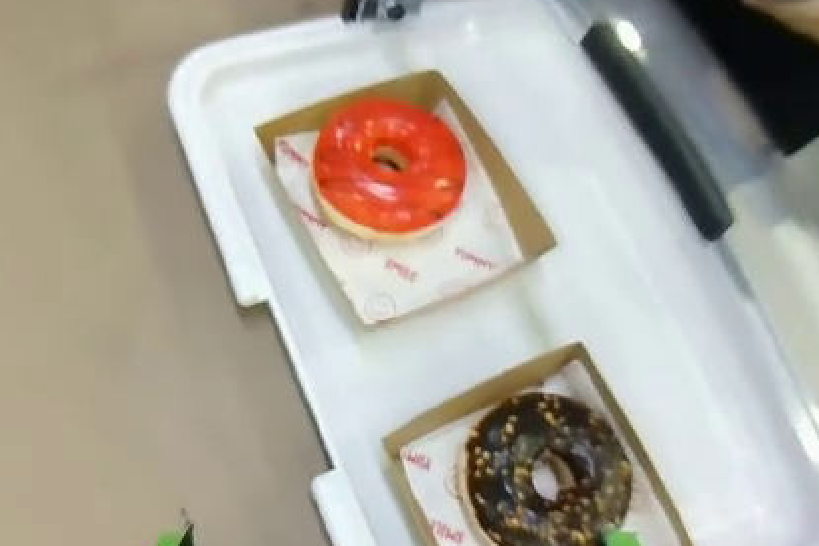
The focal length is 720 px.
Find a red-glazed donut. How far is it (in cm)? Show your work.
Position in the image: (390, 167)
Edges: (313, 169), (465, 169)
Apparent size = 465 - 313 = 152 px
Physical size ≈ 8.9 cm
Distance = focal length × physical size / apparent size = 720 × 8.9 / 152 = 42.2 cm
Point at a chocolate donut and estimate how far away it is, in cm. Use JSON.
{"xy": [552, 432], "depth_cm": 36.5}
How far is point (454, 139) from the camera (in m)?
0.416
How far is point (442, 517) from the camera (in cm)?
36.8
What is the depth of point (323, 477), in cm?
34.8
